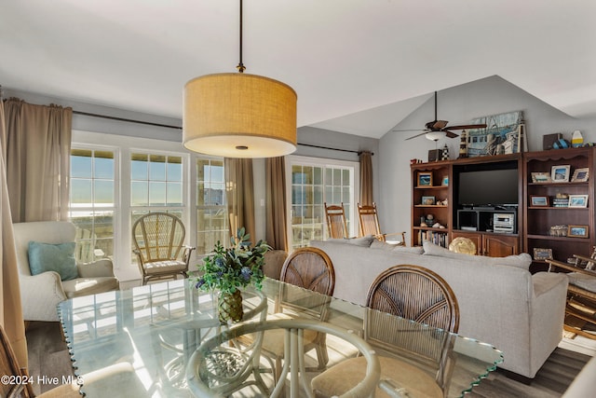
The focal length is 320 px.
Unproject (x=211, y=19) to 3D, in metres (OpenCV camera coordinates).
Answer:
(-0.54, -1.13, 2.00)

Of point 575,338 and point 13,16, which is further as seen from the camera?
point 575,338

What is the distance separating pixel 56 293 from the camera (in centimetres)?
262

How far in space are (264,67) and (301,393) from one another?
2.47m

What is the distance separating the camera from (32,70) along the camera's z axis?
2838 mm

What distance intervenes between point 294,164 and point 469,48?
141 inches

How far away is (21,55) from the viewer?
254 centimetres

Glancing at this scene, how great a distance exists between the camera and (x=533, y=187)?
4930 mm

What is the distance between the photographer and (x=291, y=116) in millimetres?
1261

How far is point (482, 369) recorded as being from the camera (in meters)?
1.18

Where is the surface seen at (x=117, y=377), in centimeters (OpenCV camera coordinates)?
(-67, 66, 119)

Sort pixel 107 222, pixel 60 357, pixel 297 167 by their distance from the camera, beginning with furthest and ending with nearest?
pixel 297 167 > pixel 107 222 > pixel 60 357

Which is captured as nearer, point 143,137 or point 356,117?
point 143,137

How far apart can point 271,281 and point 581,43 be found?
2.87 meters

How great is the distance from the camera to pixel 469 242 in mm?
4027

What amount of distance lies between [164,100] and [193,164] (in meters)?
1.09

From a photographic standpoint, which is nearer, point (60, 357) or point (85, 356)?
point (85, 356)

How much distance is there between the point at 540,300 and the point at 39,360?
11.9ft

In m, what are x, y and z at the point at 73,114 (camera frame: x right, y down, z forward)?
(-2.57, -0.97, 3.63)

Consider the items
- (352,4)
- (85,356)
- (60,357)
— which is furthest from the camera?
(60,357)

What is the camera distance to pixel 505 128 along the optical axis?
5.20m

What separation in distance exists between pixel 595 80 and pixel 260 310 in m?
3.67

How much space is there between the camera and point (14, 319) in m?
1.61
